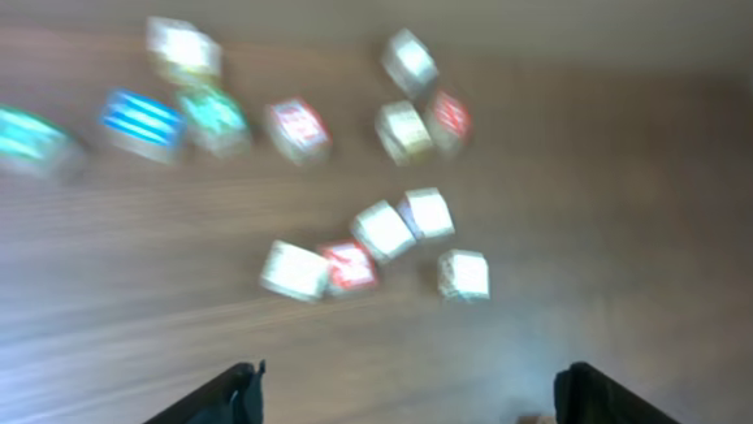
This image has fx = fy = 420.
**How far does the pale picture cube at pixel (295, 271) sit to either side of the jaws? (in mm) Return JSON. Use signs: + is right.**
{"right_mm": -86}

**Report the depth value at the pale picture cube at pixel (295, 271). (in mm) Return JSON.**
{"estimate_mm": 298}

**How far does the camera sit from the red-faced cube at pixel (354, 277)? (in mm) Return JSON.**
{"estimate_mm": 314}

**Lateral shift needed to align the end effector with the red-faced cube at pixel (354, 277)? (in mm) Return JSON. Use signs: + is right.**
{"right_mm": -47}

